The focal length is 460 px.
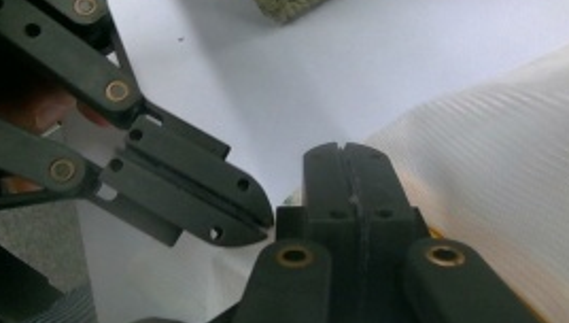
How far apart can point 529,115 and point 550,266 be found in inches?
2.17

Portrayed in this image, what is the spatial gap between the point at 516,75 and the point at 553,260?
6.9 cm

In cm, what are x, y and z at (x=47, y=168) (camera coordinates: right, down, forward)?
(-5.7, 0.2, 11.2)

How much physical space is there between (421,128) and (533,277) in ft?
0.206

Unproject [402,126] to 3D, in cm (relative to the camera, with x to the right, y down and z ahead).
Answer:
(4.1, -1.2, 16.0)

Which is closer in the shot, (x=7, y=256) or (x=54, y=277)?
(x=7, y=256)

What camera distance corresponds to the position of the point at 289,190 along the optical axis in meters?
0.163

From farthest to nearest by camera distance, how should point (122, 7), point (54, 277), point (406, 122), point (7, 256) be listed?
point (54, 277) → point (7, 256) → point (122, 7) → point (406, 122)

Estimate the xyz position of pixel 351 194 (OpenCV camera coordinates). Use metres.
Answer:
(0.013, 0.006, 0.087)

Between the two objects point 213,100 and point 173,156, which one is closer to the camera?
point 173,156

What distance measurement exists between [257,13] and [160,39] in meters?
0.052

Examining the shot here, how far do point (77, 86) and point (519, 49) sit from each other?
143mm

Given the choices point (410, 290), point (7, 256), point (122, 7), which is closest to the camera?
point (410, 290)

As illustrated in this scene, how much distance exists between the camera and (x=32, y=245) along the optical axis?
1129mm

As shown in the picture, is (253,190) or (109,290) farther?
(109,290)

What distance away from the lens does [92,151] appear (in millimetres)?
206

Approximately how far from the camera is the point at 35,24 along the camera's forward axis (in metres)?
0.117

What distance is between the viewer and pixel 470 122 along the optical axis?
0.152m

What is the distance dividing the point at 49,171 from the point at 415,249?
0.087 metres

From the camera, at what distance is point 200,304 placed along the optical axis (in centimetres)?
15.4

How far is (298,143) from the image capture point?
0.171 meters

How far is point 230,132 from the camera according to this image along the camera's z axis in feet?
0.607

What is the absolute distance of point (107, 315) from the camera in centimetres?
16.5
